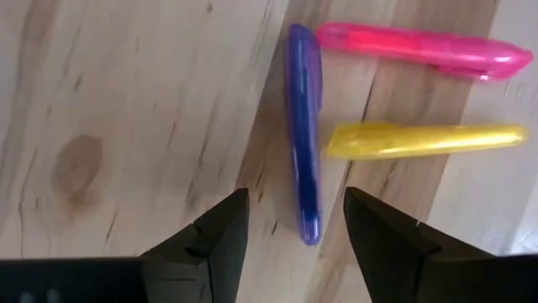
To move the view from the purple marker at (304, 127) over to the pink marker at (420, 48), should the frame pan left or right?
Right

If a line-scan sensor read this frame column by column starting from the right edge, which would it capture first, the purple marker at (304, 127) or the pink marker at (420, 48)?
The pink marker

